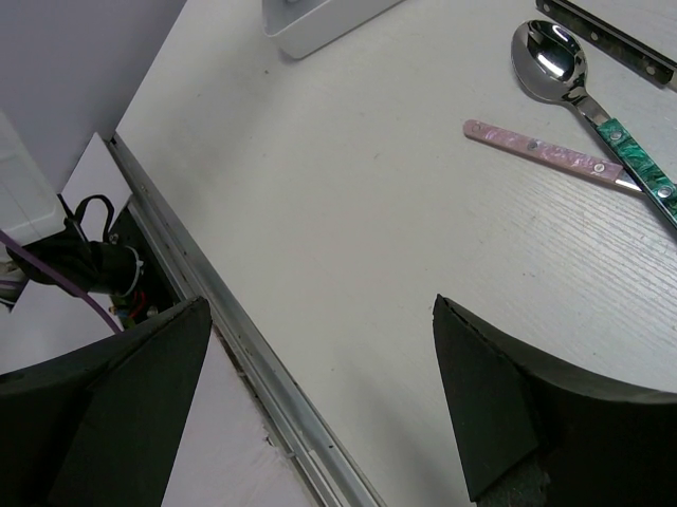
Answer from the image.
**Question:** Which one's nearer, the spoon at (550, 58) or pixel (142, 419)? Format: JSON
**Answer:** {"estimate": "pixel (142, 419)"}

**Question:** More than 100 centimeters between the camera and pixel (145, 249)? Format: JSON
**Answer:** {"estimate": false}

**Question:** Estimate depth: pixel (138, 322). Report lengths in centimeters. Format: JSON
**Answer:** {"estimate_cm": 50.5}

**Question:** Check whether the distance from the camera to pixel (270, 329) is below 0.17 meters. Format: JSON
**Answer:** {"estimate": false}

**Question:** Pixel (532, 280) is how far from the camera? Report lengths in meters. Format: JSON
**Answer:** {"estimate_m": 0.282}

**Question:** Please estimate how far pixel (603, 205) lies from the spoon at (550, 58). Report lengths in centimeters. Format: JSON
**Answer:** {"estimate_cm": 10.8}

